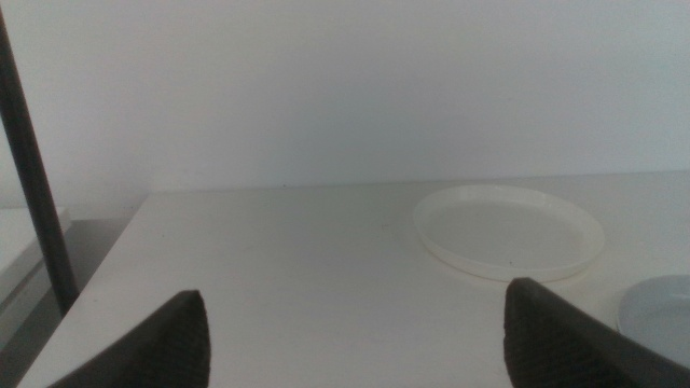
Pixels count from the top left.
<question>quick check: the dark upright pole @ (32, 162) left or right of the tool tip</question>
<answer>Left.</answer>
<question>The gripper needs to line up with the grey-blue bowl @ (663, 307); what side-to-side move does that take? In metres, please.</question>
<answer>Right by 0.264 metres.</answer>
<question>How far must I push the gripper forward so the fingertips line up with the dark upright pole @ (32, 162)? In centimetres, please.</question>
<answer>27.9 centimetres.</answer>
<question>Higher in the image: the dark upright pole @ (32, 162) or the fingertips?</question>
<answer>The dark upright pole @ (32, 162).</answer>
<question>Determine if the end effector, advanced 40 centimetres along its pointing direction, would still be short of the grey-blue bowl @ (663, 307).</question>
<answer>No.</answer>
